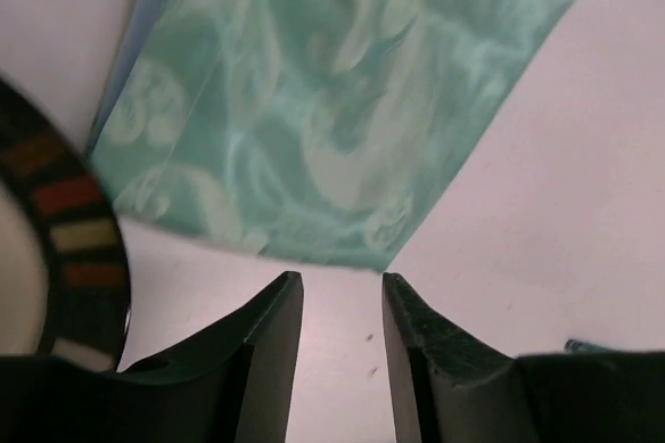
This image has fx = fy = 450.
In the left-right direction, how far is the plate located at (59, 265) from the fingers, in m?

Just about 0.123 meters to the left.

In the approach direction, what's the distance between the fingertips and the plate located at (59, 265), in m?

0.028 meters along the approach axis.

